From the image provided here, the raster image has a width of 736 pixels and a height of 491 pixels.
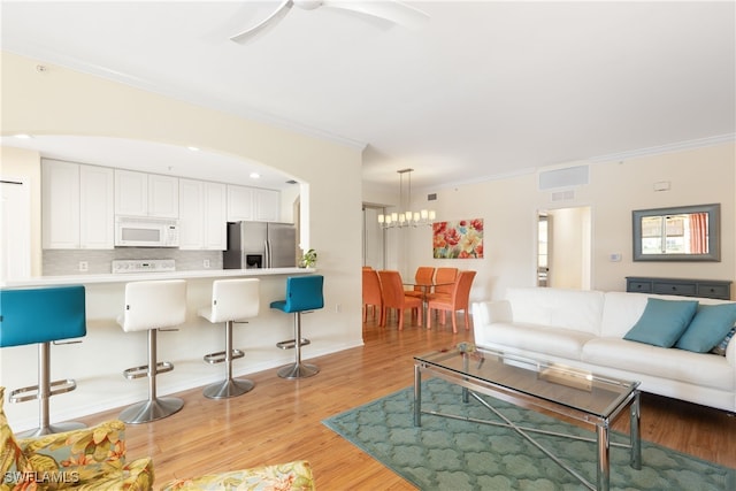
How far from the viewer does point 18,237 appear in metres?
4.08

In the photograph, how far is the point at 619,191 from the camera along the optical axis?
497 cm

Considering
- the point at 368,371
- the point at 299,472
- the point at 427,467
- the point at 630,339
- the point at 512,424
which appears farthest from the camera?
the point at 368,371

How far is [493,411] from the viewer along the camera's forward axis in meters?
2.55

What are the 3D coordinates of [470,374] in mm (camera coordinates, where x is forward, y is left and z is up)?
(2209, -678, -848)

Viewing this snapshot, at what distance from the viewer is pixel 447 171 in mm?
6156

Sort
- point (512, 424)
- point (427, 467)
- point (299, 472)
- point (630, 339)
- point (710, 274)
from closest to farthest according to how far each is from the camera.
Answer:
point (299, 472) → point (427, 467) → point (512, 424) → point (630, 339) → point (710, 274)

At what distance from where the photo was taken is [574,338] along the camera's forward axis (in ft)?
9.69

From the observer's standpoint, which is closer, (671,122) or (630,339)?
(630,339)

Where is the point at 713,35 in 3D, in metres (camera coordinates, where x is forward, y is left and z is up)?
(2.26, -2.33, 1.42)

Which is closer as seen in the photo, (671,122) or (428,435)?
(428,435)

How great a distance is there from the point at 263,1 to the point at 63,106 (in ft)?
5.84

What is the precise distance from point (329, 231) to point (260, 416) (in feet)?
7.21

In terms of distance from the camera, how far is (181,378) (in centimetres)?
309

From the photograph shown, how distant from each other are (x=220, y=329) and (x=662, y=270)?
18.6 ft

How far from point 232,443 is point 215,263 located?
176 inches

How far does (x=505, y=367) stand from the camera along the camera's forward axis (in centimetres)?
237

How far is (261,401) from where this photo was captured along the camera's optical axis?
2.85m

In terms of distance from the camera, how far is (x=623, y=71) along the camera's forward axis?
2729 mm

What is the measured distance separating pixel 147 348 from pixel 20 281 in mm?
980

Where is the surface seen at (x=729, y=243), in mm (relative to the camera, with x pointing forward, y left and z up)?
(4133, -4457, 28)

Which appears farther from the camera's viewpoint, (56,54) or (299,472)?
(56,54)

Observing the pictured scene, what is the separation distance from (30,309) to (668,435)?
4.23 m
